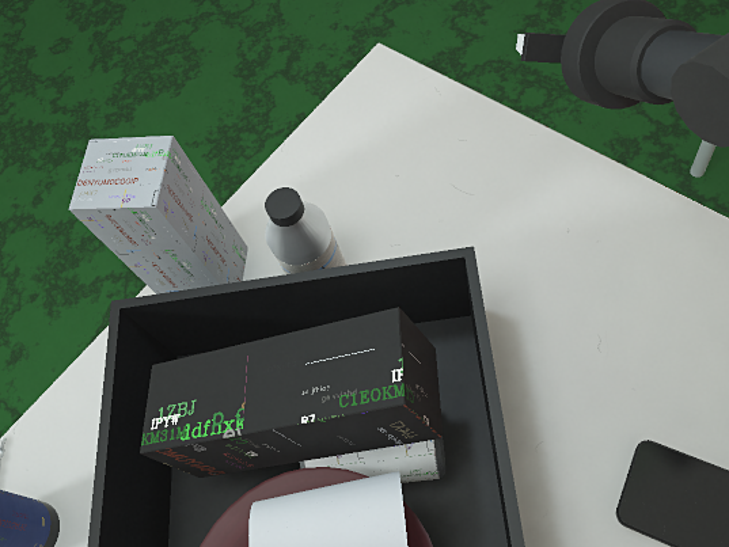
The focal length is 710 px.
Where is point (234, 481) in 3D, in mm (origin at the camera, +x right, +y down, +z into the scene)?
(-114, 182, 624)

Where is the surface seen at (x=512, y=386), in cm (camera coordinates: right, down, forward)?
(12.9, 9.8, 62.2)

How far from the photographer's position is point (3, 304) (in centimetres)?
168.8

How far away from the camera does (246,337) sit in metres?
0.658

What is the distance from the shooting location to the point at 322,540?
0.451 metres

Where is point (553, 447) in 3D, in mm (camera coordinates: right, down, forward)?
(157, 144, 593)

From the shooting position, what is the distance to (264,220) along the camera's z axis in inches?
29.28

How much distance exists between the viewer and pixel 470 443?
0.603 meters

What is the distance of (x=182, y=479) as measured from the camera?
0.633 meters

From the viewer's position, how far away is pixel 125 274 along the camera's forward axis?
5.463 ft

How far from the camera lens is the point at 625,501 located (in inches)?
21.96

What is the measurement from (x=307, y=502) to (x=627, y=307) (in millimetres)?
340

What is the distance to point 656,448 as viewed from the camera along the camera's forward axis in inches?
22.48
